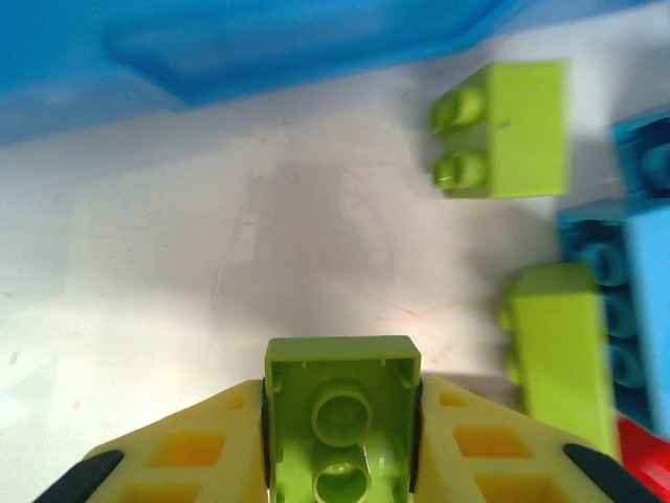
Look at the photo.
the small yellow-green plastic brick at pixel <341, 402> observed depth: 84 mm
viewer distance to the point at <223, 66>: 79 mm
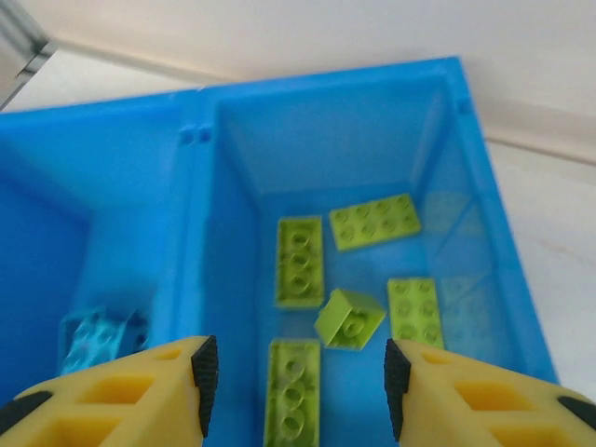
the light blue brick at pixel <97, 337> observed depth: 233 mm
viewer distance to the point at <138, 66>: 422 mm
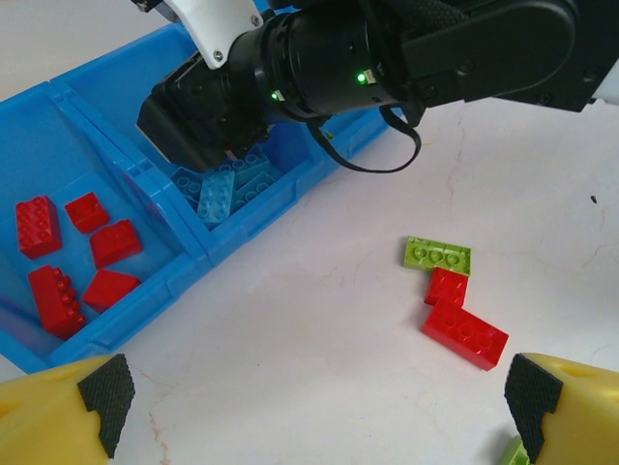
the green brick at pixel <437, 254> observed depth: 380 mm
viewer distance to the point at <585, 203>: 421 mm
